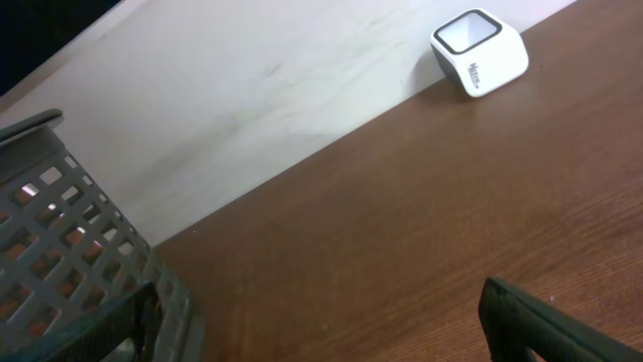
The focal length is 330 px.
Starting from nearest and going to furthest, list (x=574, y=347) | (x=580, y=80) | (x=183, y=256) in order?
1. (x=574, y=347)
2. (x=580, y=80)
3. (x=183, y=256)

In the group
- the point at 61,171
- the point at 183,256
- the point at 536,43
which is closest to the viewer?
the point at 61,171

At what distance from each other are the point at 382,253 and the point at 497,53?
32.3 centimetres

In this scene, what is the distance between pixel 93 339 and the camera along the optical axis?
0.07 m

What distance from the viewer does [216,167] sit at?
25.62 inches

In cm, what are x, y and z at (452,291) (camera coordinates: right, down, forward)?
(10.6, 8.9, 26.5)

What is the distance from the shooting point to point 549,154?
32.1 centimetres

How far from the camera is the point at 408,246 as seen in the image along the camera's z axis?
32.8cm

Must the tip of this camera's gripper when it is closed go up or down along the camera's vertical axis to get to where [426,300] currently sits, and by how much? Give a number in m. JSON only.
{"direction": "down", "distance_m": 0.065}

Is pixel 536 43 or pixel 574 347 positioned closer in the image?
pixel 574 347

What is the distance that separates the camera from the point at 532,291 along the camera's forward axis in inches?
9.15

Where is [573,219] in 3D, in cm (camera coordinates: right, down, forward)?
(20.0, 3.0, 25.7)

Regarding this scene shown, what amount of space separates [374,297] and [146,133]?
526 mm

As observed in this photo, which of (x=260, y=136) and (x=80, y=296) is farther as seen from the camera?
(x=260, y=136)

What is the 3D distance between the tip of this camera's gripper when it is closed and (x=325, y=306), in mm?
248

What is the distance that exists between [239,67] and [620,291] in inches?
21.97

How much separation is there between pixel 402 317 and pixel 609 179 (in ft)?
0.68

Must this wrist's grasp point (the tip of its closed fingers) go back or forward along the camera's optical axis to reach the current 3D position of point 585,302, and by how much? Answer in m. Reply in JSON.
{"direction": "forward", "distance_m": 0.115}

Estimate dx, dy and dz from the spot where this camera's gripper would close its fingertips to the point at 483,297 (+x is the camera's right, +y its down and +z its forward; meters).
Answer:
(0.047, -0.001, -0.002)

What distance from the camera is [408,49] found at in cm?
56.8

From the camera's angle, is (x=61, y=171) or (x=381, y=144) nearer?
(x=61, y=171)

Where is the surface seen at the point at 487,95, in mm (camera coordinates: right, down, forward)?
(239, -126, 470)

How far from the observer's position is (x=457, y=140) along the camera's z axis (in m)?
0.42

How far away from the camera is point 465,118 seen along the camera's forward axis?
454 mm

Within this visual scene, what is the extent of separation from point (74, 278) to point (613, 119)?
1.678ft

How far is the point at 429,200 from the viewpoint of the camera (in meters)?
0.36

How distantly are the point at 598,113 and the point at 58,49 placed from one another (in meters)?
0.79
